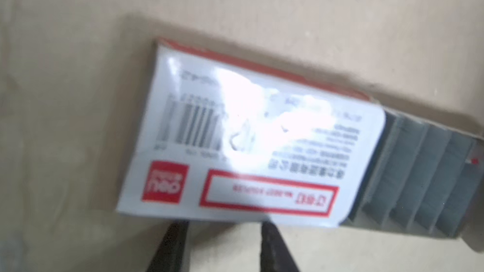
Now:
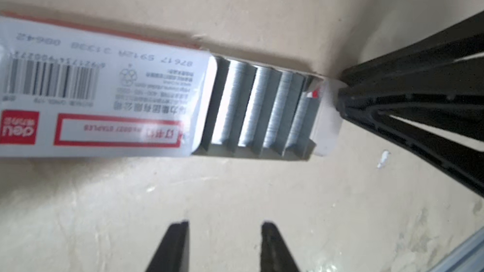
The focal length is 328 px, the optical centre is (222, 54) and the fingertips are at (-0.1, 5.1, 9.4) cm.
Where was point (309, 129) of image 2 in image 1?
[463, 202]
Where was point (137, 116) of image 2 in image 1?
[291, 177]
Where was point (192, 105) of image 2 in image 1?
[351, 168]
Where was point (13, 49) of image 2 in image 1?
[174, 90]
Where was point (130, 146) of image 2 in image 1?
[277, 212]
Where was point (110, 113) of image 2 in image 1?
[263, 172]
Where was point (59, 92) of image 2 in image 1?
[214, 143]
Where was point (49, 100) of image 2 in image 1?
[201, 152]
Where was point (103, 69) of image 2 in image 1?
[265, 119]
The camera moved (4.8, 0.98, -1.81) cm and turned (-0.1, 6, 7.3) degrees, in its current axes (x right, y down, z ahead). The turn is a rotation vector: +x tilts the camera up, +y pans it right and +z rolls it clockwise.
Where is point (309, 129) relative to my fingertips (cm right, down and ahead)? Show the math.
Match in image 1: (463, 202)
Lens distortion: small
Without the rotation = (463, 202) rotated by (0.1, -6, -7.3) degrees = (429, 164)
Parallax in x = 429 − 309 = 120 px
Pixels from centre = 429 − 222 = 207 px
Depth = (focal length × move right − pixels from centre × move ahead) / parallax = (328 × 4.8 − 207 × (-1.81)) / 120 = (1574.4 − (-374.67)) / 120 = 1949.07 / 120 = 16.2 cm
Right of the camera ≈ 4.3 cm
Down from the camera ≈ 3.4 cm
Offset = (right, down, depth) − fingertips = (4.3, 3.4, 16.2) − (-0.1, 5.1, 9.4) = (4.4, -1.7, 6.8) cm
Between the fingers? no
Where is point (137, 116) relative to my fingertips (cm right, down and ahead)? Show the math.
Match in image 1: (291, 177)
Lens distortion: small
Without the rotation = (291, 177) rotated by (0.1, -6, -7.3) degrees = (270, 167)
Parallax in x = 270 − 137 = 133 px
Pixels from centre = 270 − 222 = 48 px
Depth = (focal length × move right − pixels from centre × move ahead) / parallax = (328 × 4.8 − 48 × (-1.81)) / 133 = (1574.4 − (-86.88)) / 133 = 1661.28 / 133 = 12.5 cm
Right of the camera ≈ -3.2 cm
Down from the camera ≈ 2.2 cm
Offset = (right, down, depth) − fingertips = (-3.2, 2.2, 12.5) − (-0.1, 5.1, 9.4) = (-3.1, -2.9, 3.1) cm
Between the fingers? no
